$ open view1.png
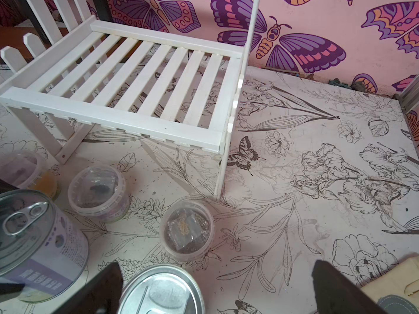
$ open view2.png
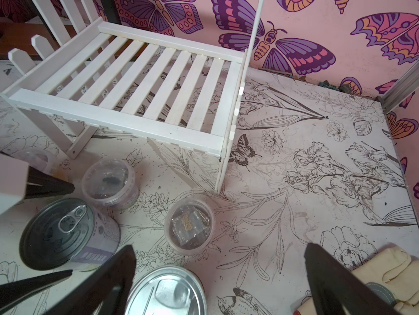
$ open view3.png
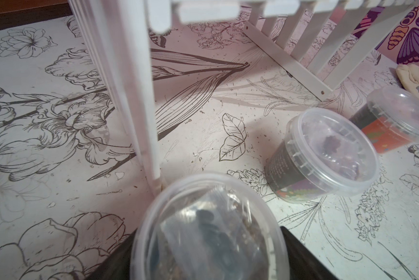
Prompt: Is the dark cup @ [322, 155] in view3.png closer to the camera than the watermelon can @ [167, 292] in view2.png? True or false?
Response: true

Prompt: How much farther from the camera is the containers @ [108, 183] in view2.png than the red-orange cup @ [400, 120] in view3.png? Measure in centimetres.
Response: 9.7

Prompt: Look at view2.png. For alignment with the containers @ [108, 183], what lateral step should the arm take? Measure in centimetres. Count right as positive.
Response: -17.0

